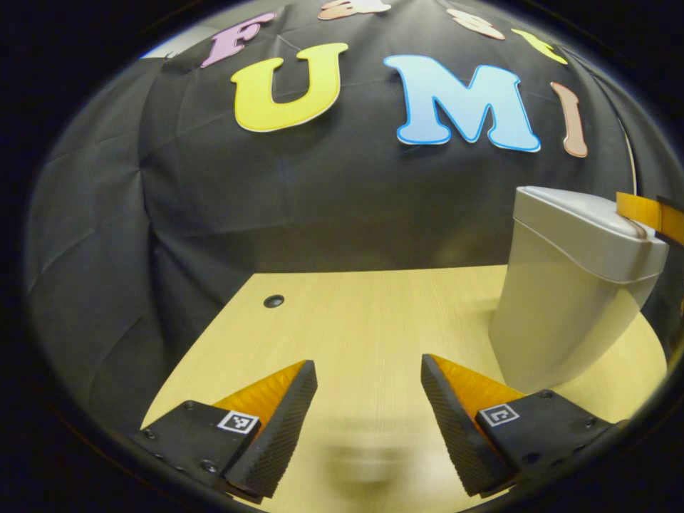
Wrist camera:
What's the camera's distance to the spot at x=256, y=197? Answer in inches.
I'd say 22.1 inches.
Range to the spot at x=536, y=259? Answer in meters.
Around 0.198 meters.
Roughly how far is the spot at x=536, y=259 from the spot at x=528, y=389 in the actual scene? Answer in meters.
Close to 0.200 meters.
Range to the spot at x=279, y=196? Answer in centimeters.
Somewhere near 54.8 centimeters.
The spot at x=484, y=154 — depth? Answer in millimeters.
About 414 millimeters from the camera.
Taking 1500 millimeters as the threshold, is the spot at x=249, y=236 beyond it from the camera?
no
